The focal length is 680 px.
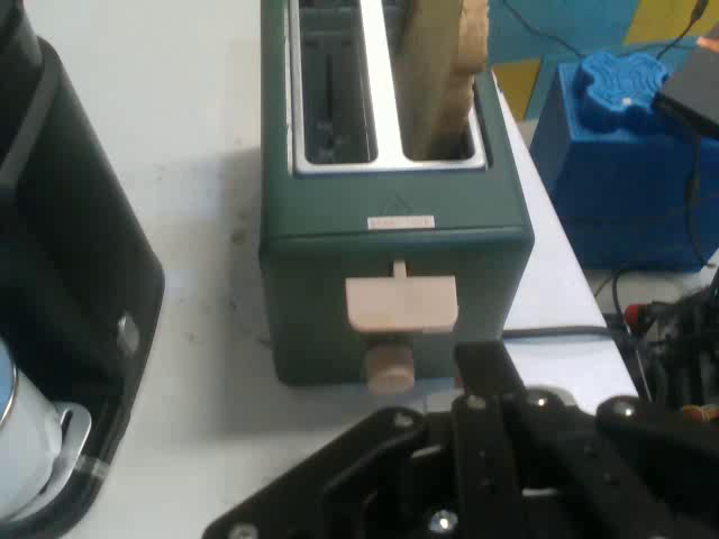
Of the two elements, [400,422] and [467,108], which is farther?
[467,108]

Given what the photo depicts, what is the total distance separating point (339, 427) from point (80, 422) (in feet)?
0.487

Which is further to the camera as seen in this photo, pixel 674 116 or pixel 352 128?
pixel 674 116

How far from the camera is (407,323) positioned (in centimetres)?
30.6

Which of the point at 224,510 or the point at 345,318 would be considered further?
the point at 224,510

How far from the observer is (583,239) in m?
1.131

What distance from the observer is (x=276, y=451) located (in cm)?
40.4

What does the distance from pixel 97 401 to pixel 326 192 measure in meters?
0.195

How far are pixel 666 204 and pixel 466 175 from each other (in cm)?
83.8

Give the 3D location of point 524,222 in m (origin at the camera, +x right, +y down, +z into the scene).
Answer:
(0.076, -0.021, 0.314)

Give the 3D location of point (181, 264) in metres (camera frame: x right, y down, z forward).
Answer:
(-0.126, -0.003, 0.478)

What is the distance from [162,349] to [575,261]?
0.296 meters

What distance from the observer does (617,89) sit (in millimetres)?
947

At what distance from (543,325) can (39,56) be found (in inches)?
13.31

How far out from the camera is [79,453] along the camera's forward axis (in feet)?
1.230

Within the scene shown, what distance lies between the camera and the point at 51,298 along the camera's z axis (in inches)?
12.82

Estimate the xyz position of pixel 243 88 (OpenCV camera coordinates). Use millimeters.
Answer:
(-100, -155, 584)

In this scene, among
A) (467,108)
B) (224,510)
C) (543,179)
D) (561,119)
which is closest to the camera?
(467,108)

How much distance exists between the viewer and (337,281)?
12.66 inches

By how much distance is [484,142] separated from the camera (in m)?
0.345

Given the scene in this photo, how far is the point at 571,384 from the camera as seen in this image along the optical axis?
0.438 meters

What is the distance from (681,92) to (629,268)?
372 millimetres

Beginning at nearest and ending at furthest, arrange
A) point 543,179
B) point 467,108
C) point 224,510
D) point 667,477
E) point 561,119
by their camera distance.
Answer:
point 667,477 → point 467,108 → point 224,510 → point 561,119 → point 543,179
